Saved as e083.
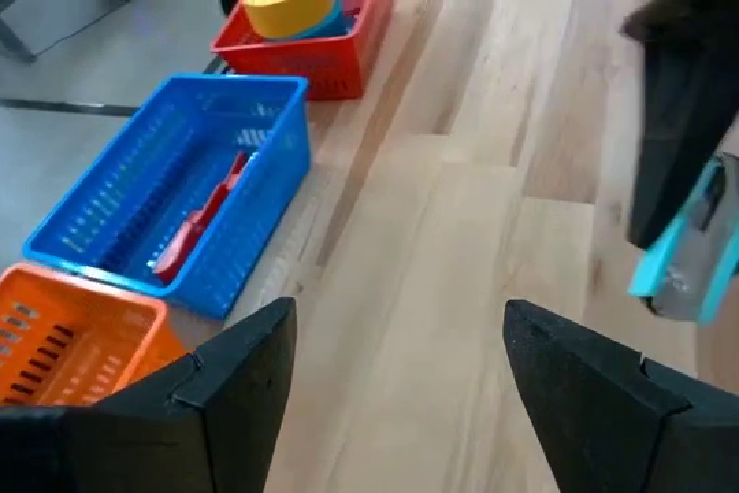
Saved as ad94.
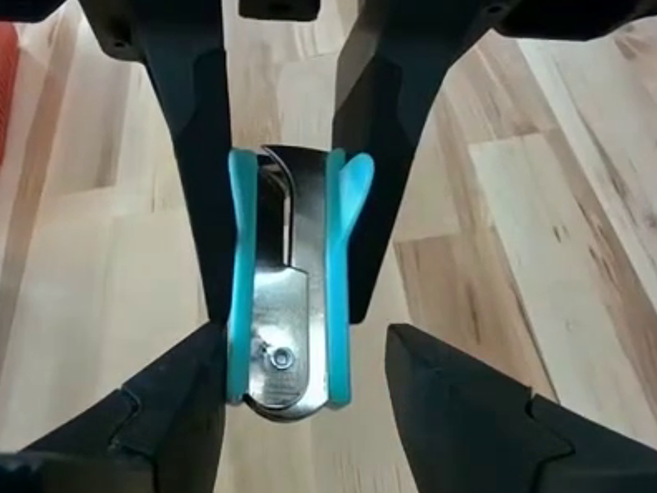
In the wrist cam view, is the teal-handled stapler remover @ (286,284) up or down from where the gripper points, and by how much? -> Up 1.7 cm.
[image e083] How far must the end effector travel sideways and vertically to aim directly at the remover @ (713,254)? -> Right 9.9 cm; up 0.8 cm.
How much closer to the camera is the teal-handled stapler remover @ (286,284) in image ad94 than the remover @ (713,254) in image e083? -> 3.4 cm.
